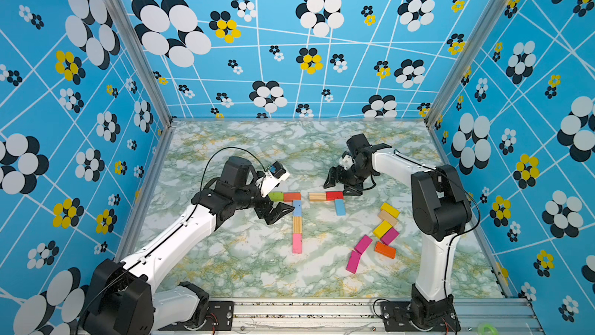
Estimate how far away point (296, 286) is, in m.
0.803
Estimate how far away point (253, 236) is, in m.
0.898
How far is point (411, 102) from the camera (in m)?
1.196
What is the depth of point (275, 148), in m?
1.129
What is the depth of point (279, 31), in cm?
96.6
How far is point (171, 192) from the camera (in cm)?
100.2
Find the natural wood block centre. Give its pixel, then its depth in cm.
(314, 196), 98.1 cm
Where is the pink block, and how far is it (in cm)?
(297, 239), 88.5 cm
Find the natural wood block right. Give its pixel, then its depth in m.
(389, 218), 0.919 m
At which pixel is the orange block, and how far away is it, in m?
(391, 252), 0.863 m
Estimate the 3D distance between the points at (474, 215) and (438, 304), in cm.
49.1
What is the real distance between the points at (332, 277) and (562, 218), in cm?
60.2
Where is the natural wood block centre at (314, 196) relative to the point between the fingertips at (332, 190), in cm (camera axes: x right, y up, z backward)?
-6.6, -2.1, 0.2
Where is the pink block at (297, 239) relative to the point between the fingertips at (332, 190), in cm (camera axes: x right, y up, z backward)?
-13.4, -13.9, 9.8
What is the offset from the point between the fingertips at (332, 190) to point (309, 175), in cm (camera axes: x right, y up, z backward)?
-8.0, 4.7, -6.0
